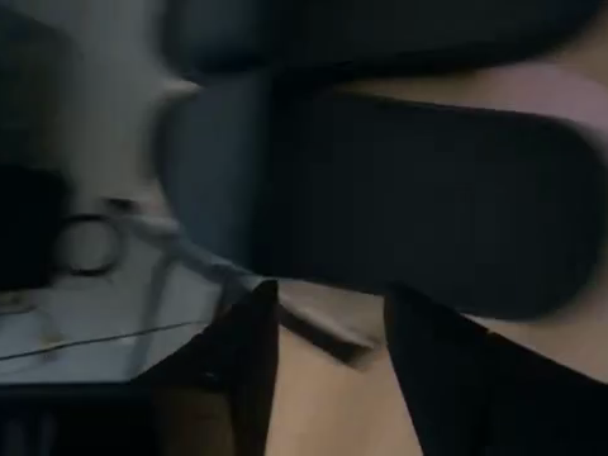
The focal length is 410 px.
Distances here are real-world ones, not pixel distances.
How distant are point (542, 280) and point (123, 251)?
188.7 cm

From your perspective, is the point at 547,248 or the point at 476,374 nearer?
the point at 476,374

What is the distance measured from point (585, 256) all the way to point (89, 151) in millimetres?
2175

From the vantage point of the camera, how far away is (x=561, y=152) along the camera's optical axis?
0.846 feet

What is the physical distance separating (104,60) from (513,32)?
2.14 m

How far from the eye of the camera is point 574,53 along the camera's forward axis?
0.28m

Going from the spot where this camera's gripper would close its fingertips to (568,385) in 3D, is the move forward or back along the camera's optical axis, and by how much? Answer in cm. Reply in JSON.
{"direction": "back", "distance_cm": 5.3}

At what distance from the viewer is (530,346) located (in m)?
0.28

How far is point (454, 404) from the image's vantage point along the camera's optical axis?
0.229 feet

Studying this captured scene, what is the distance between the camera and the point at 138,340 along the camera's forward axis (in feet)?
6.00

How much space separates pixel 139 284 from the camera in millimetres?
1791

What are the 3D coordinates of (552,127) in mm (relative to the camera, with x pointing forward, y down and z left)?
(261, -64, -157)

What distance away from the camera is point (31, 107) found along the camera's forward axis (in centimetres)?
226.7

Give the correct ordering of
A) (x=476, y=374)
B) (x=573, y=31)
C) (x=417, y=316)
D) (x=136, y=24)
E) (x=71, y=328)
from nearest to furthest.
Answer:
(x=476, y=374), (x=417, y=316), (x=573, y=31), (x=136, y=24), (x=71, y=328)

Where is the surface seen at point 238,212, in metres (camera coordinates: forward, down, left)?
(0.243, -0.009, 0.039)

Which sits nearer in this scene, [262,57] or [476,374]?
[476,374]

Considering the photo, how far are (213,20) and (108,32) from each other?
2110 mm

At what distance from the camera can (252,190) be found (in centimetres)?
24.6

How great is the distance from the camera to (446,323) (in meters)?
0.08

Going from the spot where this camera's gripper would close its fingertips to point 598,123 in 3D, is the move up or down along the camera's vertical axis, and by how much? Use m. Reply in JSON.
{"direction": "up", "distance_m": 0.083}

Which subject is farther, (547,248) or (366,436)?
(366,436)

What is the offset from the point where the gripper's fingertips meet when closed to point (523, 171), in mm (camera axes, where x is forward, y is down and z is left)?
(158, -57, -134)

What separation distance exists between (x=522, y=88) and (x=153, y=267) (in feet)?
5.58

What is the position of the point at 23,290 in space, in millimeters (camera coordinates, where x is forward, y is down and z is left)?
(1934, 304, 1360)

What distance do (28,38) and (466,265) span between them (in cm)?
268.1

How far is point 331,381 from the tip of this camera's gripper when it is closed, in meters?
0.28

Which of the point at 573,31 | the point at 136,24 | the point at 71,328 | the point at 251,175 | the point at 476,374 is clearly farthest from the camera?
the point at 71,328
